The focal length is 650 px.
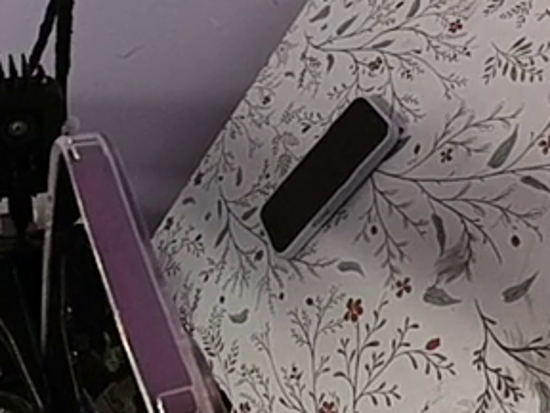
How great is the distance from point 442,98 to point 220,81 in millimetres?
380

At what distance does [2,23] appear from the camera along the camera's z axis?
67.4 cm

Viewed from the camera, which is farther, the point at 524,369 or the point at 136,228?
the point at 524,369

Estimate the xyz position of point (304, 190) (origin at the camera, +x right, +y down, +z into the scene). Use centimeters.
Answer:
(2.6, -1.4, 56.7)

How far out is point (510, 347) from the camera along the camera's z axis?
36.5 cm

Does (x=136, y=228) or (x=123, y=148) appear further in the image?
(x=123, y=148)

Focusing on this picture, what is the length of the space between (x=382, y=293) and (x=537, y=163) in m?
0.14

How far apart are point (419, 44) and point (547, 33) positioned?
13.4 centimetres

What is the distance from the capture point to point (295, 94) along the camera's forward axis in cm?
67.2

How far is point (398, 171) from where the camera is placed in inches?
19.94

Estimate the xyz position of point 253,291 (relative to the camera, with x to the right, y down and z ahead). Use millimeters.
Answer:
(-19, 76, 578)

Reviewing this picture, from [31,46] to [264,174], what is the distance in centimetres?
31.1

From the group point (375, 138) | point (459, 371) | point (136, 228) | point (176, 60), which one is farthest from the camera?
point (176, 60)

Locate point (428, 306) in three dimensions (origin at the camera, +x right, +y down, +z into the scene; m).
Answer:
(0.102, 0.068, 0.426)

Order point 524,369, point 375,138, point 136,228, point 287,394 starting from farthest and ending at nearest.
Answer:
1. point 375,138
2. point 287,394
3. point 524,369
4. point 136,228

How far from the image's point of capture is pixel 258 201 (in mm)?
636

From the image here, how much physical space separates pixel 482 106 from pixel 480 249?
4.58 inches

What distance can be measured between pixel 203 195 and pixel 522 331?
43.6cm

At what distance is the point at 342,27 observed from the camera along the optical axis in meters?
0.66

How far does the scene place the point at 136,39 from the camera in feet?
2.45

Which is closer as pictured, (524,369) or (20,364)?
(20,364)

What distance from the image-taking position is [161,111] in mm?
795

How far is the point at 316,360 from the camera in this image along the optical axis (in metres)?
0.48
